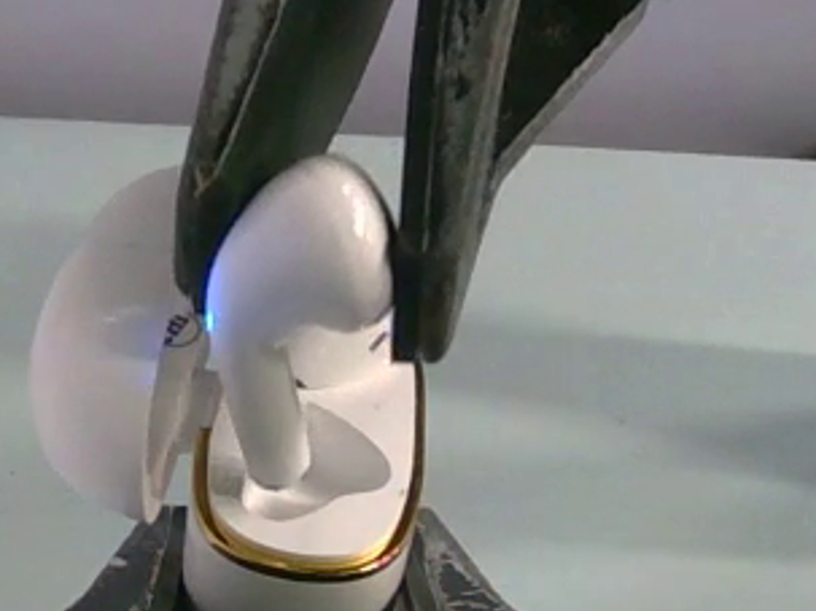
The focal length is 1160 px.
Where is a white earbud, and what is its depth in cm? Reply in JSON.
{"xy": [302, 278], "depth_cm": 9.4}
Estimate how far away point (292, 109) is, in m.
0.100
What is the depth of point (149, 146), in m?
0.796
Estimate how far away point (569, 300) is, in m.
0.676
